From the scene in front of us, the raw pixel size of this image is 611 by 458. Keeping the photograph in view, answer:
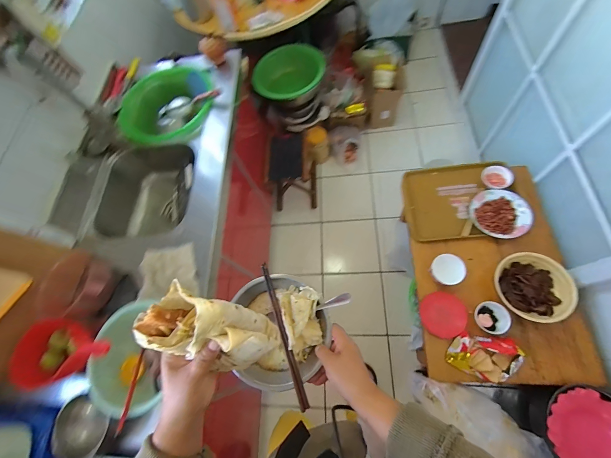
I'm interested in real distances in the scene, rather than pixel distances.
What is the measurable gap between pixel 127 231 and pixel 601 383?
1.645 m

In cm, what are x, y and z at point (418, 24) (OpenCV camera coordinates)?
(87.4, -157.8, 208.8)

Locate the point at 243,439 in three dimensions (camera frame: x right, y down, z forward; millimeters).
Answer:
(-276, 935, 1202)

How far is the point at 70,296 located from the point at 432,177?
136.5 cm

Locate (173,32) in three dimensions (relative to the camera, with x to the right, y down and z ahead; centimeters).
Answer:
(-77.5, -114.9, 158.6)

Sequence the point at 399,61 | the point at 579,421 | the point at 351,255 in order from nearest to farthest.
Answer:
the point at 579,421, the point at 351,255, the point at 399,61

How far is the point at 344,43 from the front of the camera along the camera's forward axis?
1999mm

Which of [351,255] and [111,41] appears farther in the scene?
[351,255]

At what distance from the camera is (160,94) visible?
3.658 feet

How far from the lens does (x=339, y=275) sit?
4.941ft

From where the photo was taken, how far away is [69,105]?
0.846 metres

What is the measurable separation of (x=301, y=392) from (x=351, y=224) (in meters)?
1.227

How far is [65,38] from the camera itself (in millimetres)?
931

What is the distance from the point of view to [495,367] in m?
0.845

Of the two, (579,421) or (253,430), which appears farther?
(253,430)

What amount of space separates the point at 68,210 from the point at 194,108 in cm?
55.1

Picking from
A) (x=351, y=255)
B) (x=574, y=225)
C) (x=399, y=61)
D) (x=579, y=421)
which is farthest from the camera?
(x=399, y=61)

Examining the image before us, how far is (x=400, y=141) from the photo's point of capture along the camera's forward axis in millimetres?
1735

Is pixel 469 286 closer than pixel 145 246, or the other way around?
pixel 145 246

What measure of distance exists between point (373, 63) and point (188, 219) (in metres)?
1.625

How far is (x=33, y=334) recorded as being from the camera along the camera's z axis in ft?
2.151

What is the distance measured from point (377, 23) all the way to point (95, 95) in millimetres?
1709

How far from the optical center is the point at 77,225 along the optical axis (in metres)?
0.894
